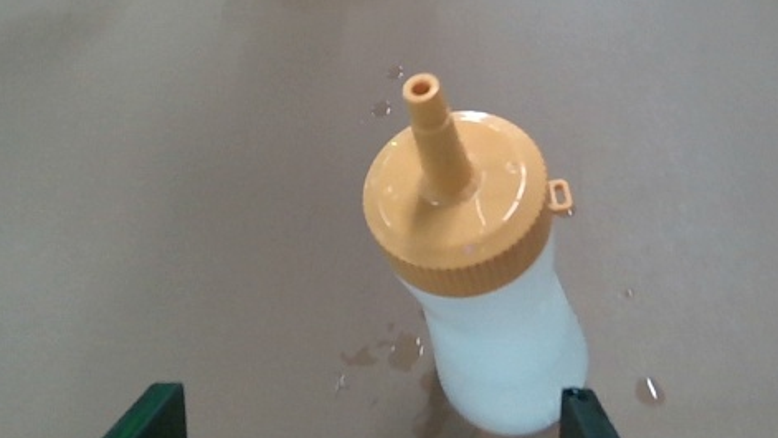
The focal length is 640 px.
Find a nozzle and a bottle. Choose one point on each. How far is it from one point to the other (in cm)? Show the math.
Nozzle: at (443, 157), depth ~ 16.2 cm
Bottle: at (461, 199), depth ~ 16.9 cm
Gap across the image ~ 1.2 cm
Depth gap = 16.9 - 16.2 = 0.7 cm
Straight-line distance = sqrt(gap across the image**2 + depth gap**2) = sqrt(1.2**2 + 0.7**2) = 1.4 cm
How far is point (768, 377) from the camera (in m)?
0.276
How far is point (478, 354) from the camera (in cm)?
21.5
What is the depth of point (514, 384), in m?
0.235
